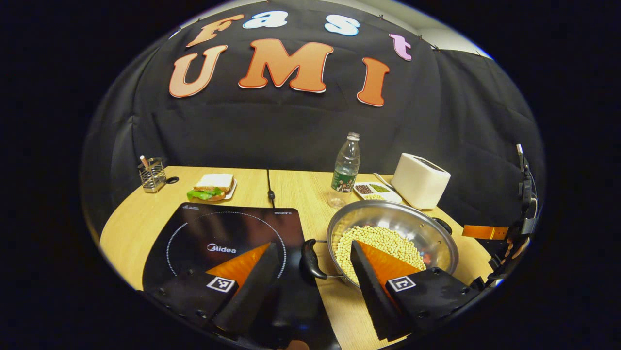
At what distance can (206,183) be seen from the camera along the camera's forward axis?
0.38 meters

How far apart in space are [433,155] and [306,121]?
799 mm

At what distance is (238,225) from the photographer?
259mm

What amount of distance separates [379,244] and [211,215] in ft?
1.19

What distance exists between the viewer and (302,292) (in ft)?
0.51

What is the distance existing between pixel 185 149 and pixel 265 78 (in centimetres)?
48.8

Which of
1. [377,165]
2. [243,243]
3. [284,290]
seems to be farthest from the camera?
[377,165]

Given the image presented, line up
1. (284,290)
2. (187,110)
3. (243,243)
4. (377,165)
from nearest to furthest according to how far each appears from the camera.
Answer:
(284,290), (243,243), (187,110), (377,165)

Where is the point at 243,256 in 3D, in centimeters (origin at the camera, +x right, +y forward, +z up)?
(-5.7, 10.7, -7.8)

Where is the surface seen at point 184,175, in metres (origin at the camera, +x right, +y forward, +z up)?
(-0.501, 0.472, 0.006)

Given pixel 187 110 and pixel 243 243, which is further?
pixel 187 110

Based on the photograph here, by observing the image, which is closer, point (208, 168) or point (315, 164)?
point (208, 168)

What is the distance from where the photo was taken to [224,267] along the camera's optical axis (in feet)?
0.28

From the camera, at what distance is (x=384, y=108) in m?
0.58

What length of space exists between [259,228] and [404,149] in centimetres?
79.9

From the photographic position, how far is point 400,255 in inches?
9.69

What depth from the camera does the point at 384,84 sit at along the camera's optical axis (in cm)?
50.3

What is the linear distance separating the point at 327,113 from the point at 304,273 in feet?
1.95

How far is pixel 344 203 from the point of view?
0.44 metres

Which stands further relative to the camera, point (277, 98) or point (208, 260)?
point (277, 98)

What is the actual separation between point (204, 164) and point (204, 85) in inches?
15.60

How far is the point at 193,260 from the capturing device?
153 millimetres

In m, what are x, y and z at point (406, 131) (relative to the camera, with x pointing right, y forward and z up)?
(0.489, 0.650, 0.257)
